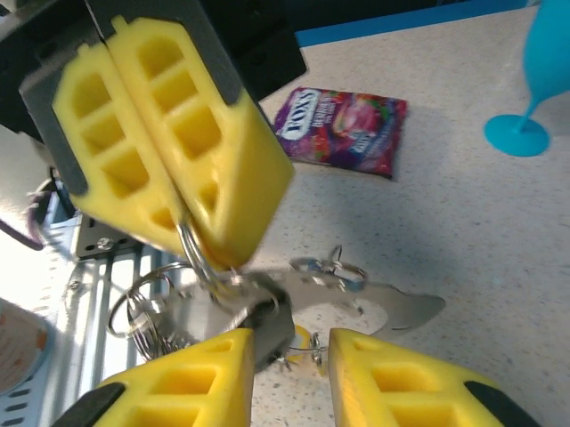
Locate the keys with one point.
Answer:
(267, 321)

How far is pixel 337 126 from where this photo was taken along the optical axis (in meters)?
0.42

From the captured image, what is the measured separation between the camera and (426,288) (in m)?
0.32

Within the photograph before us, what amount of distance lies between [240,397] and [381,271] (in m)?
0.28

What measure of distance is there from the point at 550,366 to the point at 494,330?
0.04 meters

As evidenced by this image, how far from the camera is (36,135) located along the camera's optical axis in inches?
4.59

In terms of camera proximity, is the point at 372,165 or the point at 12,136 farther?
the point at 12,136

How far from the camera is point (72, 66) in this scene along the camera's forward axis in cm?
9.1

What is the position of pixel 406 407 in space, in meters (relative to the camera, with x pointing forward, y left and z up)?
(0.058, -0.020, -0.032)

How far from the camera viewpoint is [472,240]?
0.35 meters

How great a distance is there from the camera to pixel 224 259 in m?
0.08

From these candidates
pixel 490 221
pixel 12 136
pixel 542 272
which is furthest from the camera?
pixel 12 136

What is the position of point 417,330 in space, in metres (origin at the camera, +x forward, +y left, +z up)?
(0.302, -0.114, -0.099)

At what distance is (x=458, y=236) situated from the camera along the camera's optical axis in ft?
1.16

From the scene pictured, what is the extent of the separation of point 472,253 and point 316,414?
0.21 m

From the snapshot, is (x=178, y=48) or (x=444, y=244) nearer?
(x=178, y=48)

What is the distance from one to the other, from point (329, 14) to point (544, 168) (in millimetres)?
445

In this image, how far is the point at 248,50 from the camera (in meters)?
0.13
